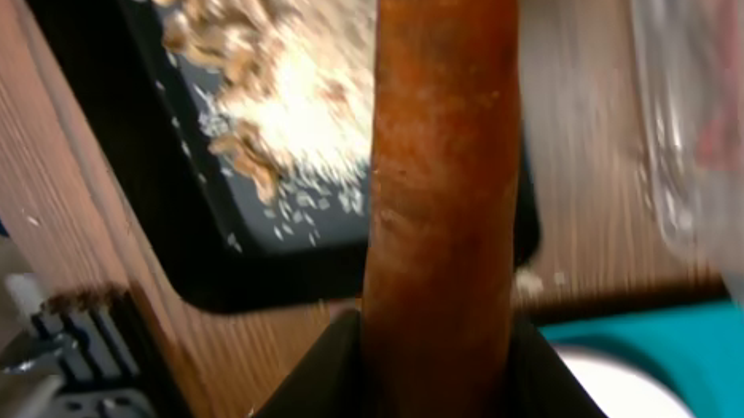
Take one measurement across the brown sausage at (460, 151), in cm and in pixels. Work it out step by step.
Actual size ≈ 2.3 cm
Edges: (374, 147), (518, 154)
Size in the image = √((518 − 374)² + (154 − 147)²) = 144 px
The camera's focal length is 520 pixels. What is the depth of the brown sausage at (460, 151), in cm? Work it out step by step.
Depth = focal length × actual size / size in the image = 520 × 2.3 / 144 = 8.3 cm
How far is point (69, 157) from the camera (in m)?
0.283
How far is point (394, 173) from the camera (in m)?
0.080
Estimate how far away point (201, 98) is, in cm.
25.8
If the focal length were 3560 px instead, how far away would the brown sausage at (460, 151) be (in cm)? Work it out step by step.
Depth = focal length × actual size / size in the image = 3560 × 2.3 / 144 = 56.9 cm
